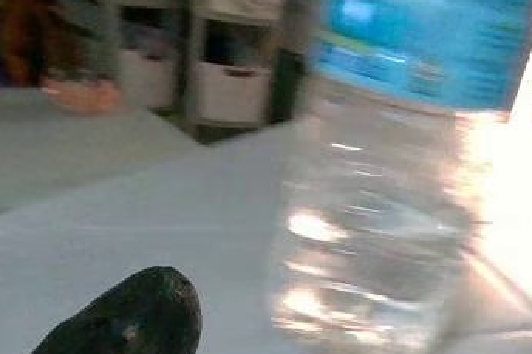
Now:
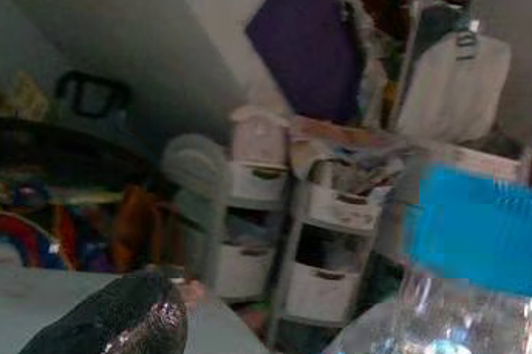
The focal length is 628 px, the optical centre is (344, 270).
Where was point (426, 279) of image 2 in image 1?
moved
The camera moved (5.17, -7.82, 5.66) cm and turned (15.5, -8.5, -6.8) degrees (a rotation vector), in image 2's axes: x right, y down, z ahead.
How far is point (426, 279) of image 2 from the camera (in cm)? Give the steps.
In image 1: it moved, so can't triangulate
Depth by eye: about 9.8 cm
